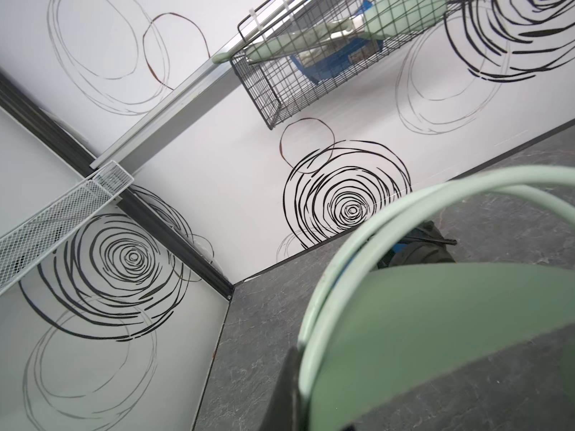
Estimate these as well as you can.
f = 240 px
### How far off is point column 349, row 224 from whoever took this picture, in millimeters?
616 mm

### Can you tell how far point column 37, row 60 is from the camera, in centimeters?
48.3 cm

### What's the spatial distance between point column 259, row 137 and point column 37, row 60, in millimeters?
411 mm

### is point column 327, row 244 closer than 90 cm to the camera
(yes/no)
yes

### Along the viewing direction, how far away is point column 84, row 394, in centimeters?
41.1 cm

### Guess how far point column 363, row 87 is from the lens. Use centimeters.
46.2 cm

